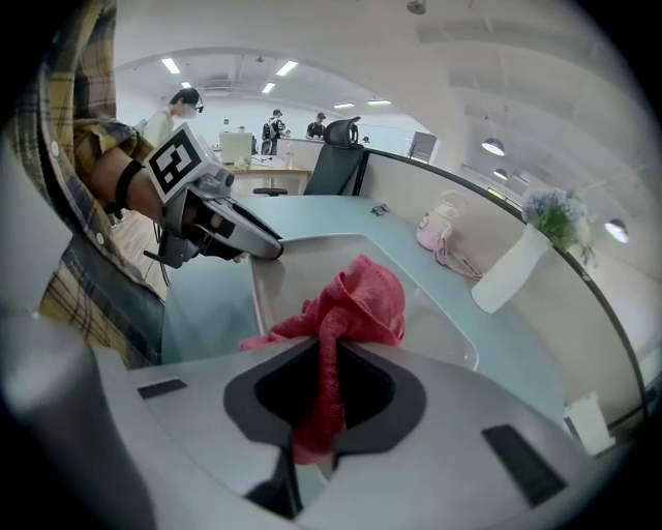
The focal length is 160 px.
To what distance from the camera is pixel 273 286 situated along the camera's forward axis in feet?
0.523

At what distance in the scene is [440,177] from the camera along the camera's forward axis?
48.0cm

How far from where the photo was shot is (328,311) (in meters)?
0.108

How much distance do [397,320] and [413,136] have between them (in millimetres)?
5546

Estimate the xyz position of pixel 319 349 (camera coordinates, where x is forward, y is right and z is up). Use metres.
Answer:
(0.096, -0.009, -0.060)

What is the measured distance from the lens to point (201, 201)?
12.7 centimetres

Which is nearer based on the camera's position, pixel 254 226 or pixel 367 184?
pixel 254 226

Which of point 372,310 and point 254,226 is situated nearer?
point 372,310

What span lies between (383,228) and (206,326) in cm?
54.6

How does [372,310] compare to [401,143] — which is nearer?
[372,310]

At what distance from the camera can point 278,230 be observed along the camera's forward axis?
0.395 metres

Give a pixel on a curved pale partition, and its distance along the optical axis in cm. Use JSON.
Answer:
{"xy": [398, 173], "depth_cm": 62.4}

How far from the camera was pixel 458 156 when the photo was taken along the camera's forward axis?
11.725 feet

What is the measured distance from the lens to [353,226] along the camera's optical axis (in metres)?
0.491

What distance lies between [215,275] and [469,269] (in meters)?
0.716

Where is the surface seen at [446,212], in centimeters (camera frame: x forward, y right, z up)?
(38.8, 33.7, 14.2)

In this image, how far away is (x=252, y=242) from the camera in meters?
0.162

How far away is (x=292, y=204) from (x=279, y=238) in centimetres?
37.2
